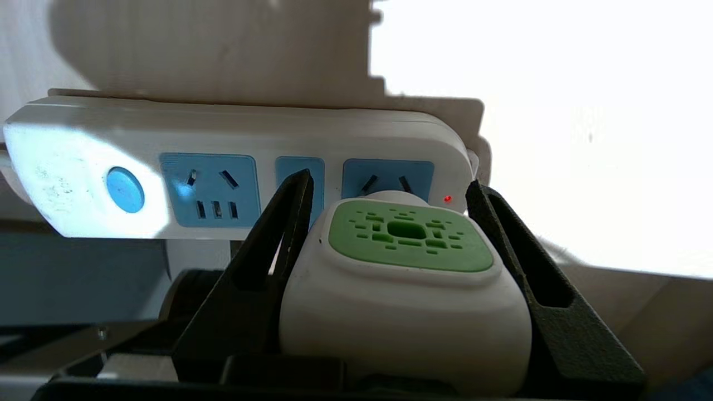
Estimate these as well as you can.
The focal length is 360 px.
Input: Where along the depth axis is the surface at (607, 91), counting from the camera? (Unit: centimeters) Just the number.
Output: 16.4
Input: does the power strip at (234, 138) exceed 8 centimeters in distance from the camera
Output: yes
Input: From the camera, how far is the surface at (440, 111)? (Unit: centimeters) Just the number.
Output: 16.8
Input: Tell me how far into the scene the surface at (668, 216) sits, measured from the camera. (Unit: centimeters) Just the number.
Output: 20.6
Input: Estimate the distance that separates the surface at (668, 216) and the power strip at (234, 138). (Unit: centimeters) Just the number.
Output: 23.9
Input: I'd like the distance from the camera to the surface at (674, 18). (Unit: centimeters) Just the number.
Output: 14.8
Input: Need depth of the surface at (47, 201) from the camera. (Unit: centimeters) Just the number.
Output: 14.8
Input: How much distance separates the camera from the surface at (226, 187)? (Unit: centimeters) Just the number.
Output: 14.5
